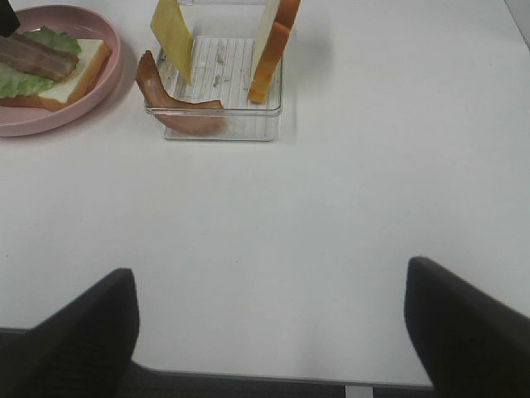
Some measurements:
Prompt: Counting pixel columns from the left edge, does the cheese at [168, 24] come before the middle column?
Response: Yes.

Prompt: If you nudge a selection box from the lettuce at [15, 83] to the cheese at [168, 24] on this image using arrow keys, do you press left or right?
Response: Right.

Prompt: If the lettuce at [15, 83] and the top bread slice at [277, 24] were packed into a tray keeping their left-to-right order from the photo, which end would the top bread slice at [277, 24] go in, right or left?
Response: Right.

